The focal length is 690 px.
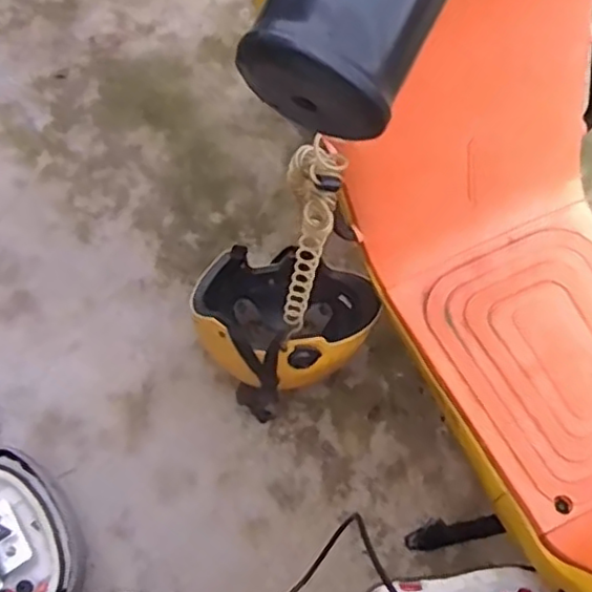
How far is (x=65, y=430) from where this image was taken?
3.316ft

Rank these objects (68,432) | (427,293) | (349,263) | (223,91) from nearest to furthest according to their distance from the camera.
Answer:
(427,293) → (68,432) → (349,263) → (223,91)

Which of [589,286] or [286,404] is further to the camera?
[286,404]

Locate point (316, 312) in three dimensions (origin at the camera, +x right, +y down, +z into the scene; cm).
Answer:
(3.1, 2.5, 105.9)

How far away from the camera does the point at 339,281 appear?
103.8cm

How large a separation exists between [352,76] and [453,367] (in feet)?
2.31

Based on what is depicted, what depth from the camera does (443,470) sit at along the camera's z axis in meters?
1.02

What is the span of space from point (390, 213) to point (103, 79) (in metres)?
0.74

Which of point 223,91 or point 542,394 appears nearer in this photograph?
point 542,394

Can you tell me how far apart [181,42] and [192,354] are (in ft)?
2.01

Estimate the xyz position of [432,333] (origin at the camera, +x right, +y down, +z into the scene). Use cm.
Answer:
(16.6, 4.6, 83.6)

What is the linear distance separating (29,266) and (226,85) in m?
0.50

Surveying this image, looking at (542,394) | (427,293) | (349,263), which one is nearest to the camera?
(542,394)

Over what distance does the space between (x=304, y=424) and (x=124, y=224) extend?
1.516ft

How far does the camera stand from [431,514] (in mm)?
973

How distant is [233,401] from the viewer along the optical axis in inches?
40.48

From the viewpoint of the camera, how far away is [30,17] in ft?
4.37

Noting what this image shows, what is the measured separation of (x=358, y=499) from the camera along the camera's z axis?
98.3 centimetres

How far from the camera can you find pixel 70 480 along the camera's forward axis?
97.0cm

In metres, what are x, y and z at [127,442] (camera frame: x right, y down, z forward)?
(-0.247, 0.215, 0.994)

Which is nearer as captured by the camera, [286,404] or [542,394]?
[542,394]

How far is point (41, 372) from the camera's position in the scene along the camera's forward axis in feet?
3.47

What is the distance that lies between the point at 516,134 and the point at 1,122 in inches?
36.46
